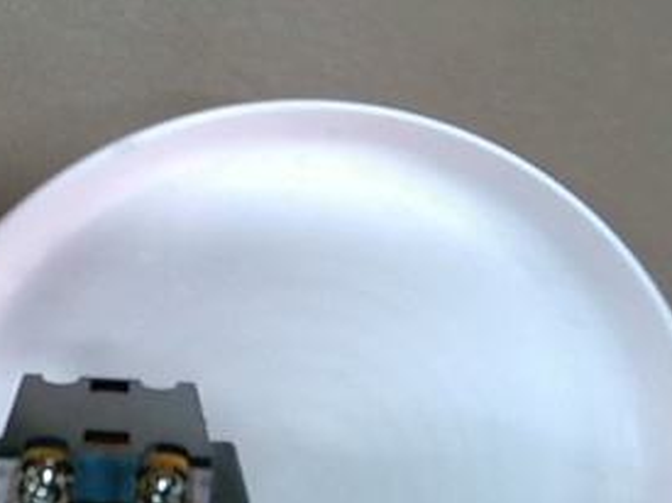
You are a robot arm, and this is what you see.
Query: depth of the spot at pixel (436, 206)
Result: I'd estimate 21.5 centimeters.
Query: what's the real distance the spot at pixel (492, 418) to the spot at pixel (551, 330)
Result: 2.4 centimeters or so.
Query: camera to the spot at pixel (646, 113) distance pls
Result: Approximately 23.3 centimeters.
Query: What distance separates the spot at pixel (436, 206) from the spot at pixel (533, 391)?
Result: ~4.8 centimeters
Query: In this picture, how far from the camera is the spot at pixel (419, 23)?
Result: Close to 22.0 centimeters.
